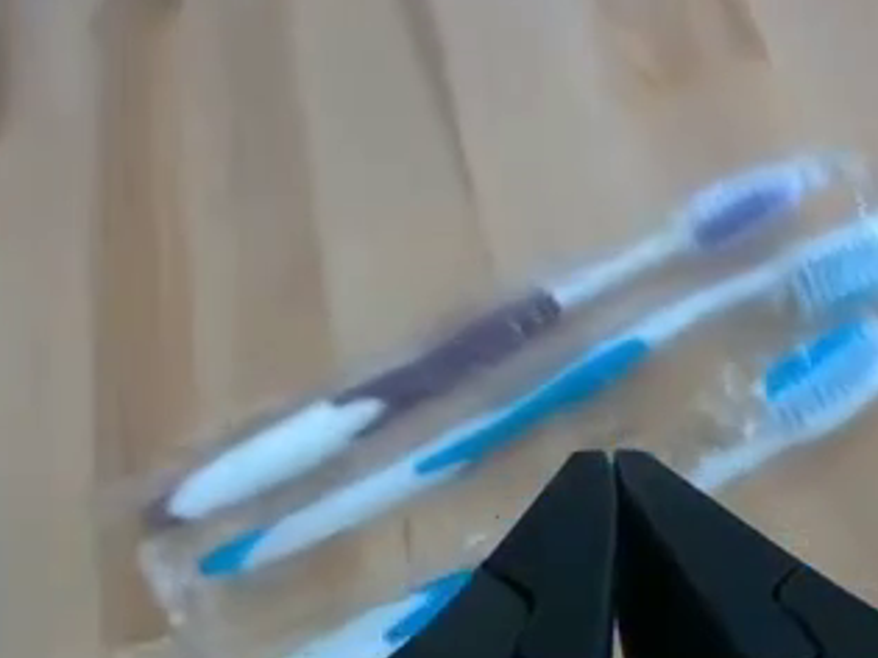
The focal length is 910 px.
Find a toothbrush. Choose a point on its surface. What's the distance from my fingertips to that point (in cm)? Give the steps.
Where the fingertips would meet: at (626, 498), depth ≈ 10.9 cm
Toothbrush: at (751, 199), depth ≈ 21.1 cm
Forward = object depth - fingertip depth = 21.1 - 10.9 = 10.2 cm
Right of the fingertips ≈ 3.9 cm
Down from the fingertips ≈ -5.2 cm
Total distance = √(forward² + right² + down²) = √(10.2² + 3.9² + (-5.2)²) = 12.1 cm
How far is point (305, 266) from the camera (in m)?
0.25
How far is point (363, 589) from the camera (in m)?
0.21
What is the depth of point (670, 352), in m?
0.21
